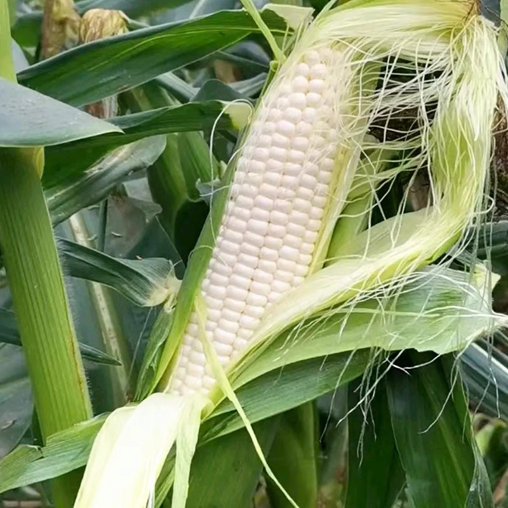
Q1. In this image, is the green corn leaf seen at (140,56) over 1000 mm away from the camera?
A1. No

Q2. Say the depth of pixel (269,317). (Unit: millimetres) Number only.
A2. 601

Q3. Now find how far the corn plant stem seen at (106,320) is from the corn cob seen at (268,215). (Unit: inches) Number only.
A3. 9.3

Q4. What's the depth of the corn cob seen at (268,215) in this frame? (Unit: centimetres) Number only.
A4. 60.6

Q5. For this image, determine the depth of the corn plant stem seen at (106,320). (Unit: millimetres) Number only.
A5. 800

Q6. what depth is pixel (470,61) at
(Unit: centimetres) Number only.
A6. 59.6

